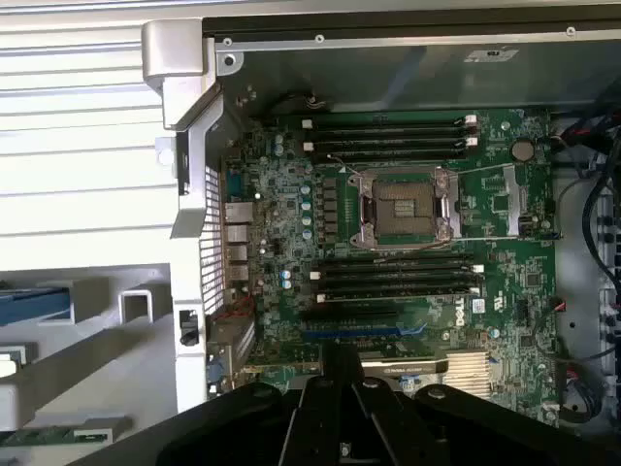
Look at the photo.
Compute the depth of point <555, 177> in camera coordinates.
=> approximately 36.2 centimeters
how far away is point <438, 102> from the camera in this shot
=> approximately 34.3 centimeters
What is the depth separation between point <587, 65> and point <376, 315>, the farther of the two?
=> approximately 9.3 centimeters
Depth of point <494, 78> from the viewer?
=> approximately 28.5 centimeters
In this picture, how far from the camera is point <617, 340>?
=> approximately 34.5 centimeters
I'd like the distance from the camera to point <366, 225>.
=> approximately 35.7 centimeters
